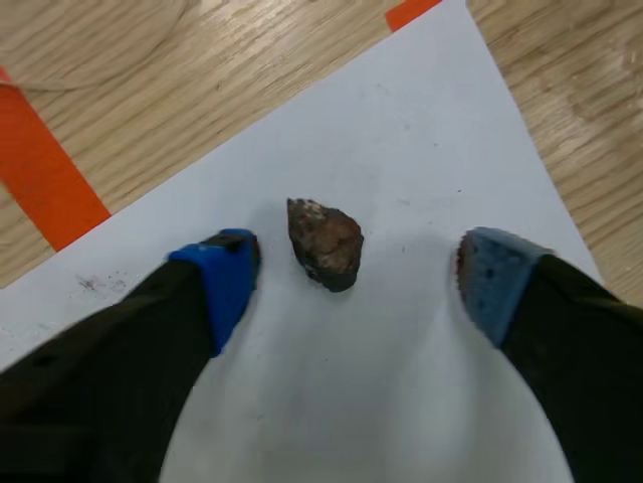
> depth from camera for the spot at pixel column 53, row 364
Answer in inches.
~2.5 inches
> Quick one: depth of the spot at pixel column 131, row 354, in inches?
~3.0 inches
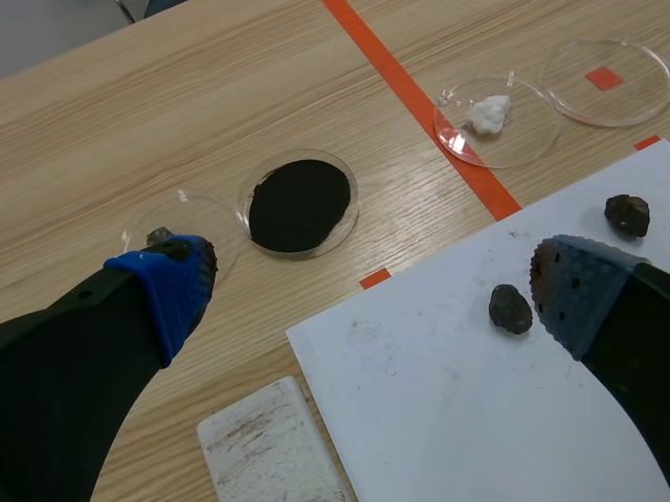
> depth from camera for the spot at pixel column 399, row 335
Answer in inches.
~9.8 inches
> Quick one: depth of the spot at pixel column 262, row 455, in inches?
~8.5 inches
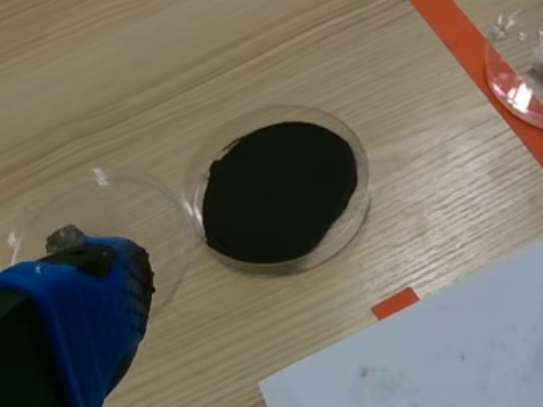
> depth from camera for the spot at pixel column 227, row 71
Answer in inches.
~14.0 inches
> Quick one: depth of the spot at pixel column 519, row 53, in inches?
~12.5 inches
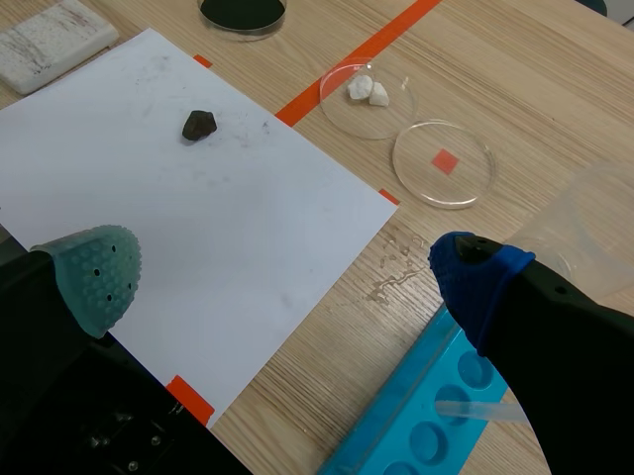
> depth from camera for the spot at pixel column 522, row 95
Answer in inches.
~15.3 inches
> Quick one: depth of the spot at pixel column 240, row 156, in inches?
~12.7 inches
